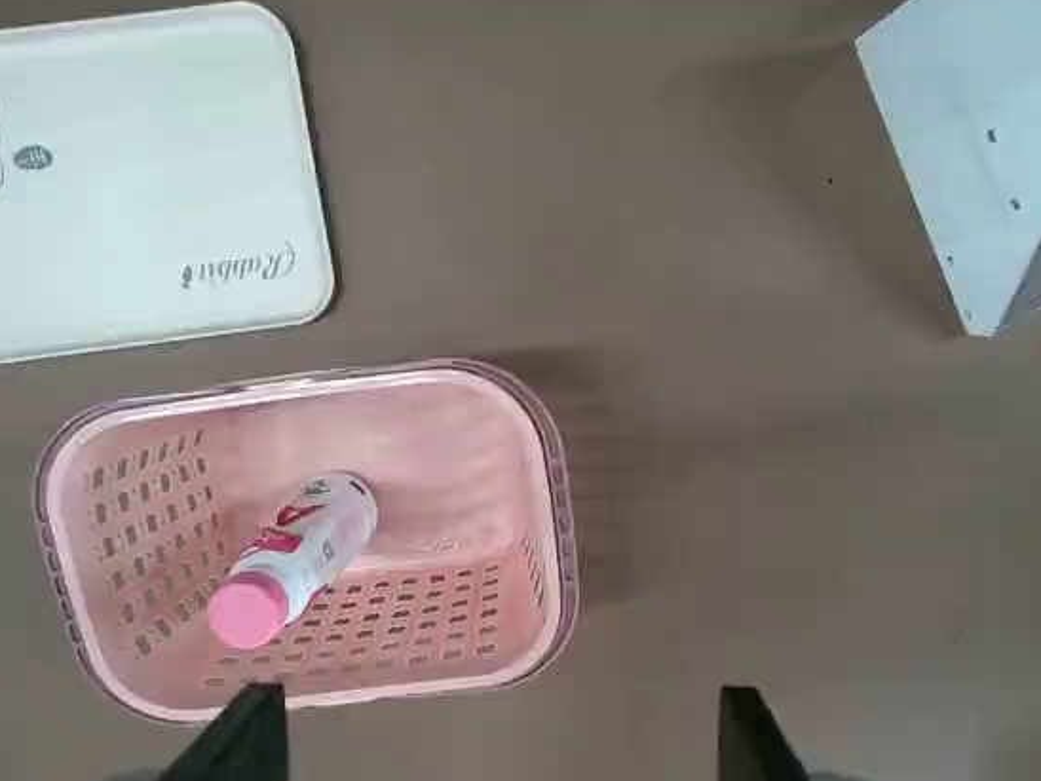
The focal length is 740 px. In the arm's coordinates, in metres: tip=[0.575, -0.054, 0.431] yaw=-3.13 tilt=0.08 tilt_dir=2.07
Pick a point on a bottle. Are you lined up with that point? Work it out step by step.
Bottle: at (287, 557)
Spot straight below the gripper: (522, 457)
Error right in the image ≈ -0.137 m
Error up in the image ≈ -0.059 m
Image right, in the arm's axes = (cos(yaw), sin(yaw)) = (cos(-3.13), sin(-3.13)) = (-1.000, -0.012)
Image up, in the arm's axes = (-sin(yaw), cos(yaw)) = (0.012, -1.000)
Move = error right × image right + error up × image up = -0.137 × (-1.000, -0.012) + (-0.059) × (0.012, -1.000) = (0.136, 0.061) m
New position = tip + move = (0.575, -0.054) + (0.136, 0.061) = (0.711, 0.007) m
Distance to move = √(0.136² + 0.061²) = 0.149 m
Lined up (within 0.02 m)? 0.149 ≥ 0.02, so no
